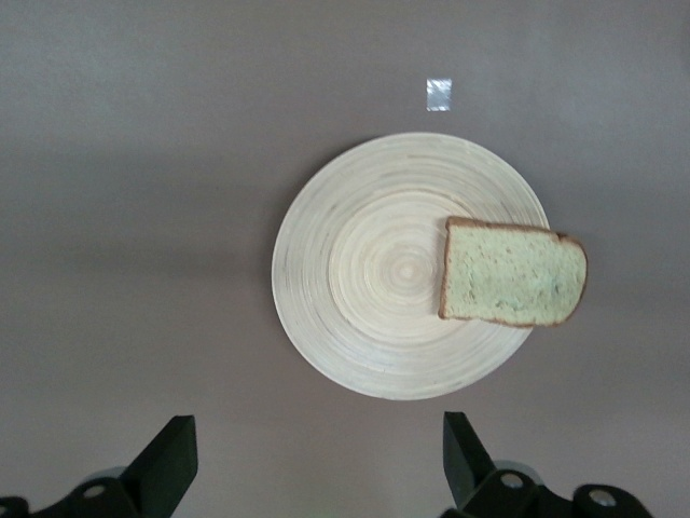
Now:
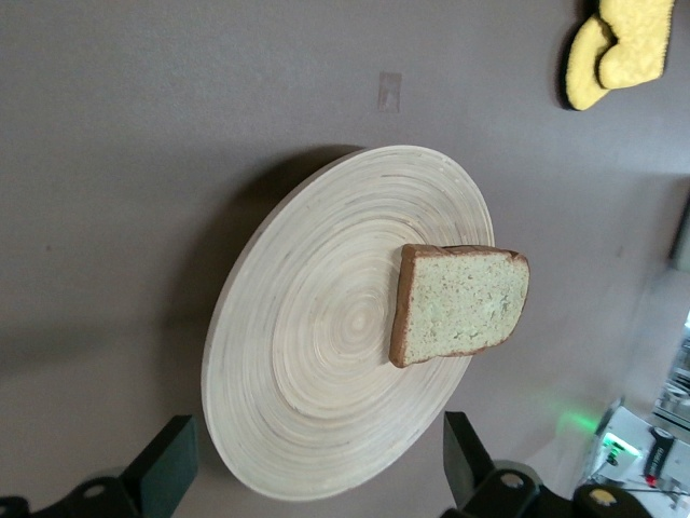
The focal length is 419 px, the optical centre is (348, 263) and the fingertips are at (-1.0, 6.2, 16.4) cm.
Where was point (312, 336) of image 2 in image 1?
[363, 270]
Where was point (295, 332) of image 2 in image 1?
[348, 264]
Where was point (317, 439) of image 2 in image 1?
[364, 350]
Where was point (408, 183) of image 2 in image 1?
[438, 164]
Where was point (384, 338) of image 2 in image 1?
[433, 292]
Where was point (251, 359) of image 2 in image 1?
[310, 270]
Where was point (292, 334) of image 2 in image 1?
[345, 264]
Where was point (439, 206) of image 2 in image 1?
[479, 185]
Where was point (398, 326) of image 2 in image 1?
[441, 283]
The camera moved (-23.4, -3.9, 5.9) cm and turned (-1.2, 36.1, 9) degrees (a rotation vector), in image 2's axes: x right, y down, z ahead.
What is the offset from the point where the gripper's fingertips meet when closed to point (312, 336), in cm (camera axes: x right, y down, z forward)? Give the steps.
Same point in image 1: (363, 270)
Lens distortion: small
With the camera's turn undone = (363, 270) rotated by (1.2, -36.1, -9) degrees = (67, 283)
Parallax in x = 67 − 312 = -245 px
Pixels from centre = 67 − 348 = -281 px
Depth = (focal length × move right − pixels from centre × move ahead) / parallax = (419 × (-23.4) − (-281) × 5.9) / (-245) = (-9804.6 − (-1657.9)) / (-245) = -8146.7 / (-245) = 33.3 cm
Right of the camera = (x − centre x) × depth / focal length = (312 − 348) × 33.3 / 419 = -2.9 cm
Down from the camera = (y − centre y) × depth / focal length = (336 − 263) × 33.3 / 419 = 5.8 cm
From the fingertips = (right, down, depth) − fingertips = (-2.9, 5.8, 33.3) − (-1.0, 6.2, 16.4) = (-1.9, -0.4, 16.9) cm
Between the fingers? no
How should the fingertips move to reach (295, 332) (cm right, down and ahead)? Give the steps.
Same point in image 1: (348, 264)
Lens distortion: small
With the camera's turn undone = (348, 264) rotated by (1.2, -36.1, -9) degrees = (43, 279)
Parallax in x = 43 − 295 = -252 px
Pixels from centre = 43 − 348 = -305 px
Depth = (focal length × move right − pixels from centre × move ahead) / parallax = (419 × (-23.4) − (-305) × 5.9) / (-252) = (-9804.6 − (-1799.5)) / (-252) = -8005.1 / (-252) = 31.8 cm
Right of the camera = (x − centre x) × depth / focal length = (295 − 348) × 31.8 / 419 = -4.0 cm
Down from the camera = (y − centre y) × depth / focal length = (332 − 263) × 31.8 / 419 = 5.2 cm
From the fingertips = (right, down, depth) − fingertips = (-4.0, 5.2, 31.8) − (-1.0, 6.2, 16.4) = (-3.0, -1.0, 15.4) cm
Between the fingers? no
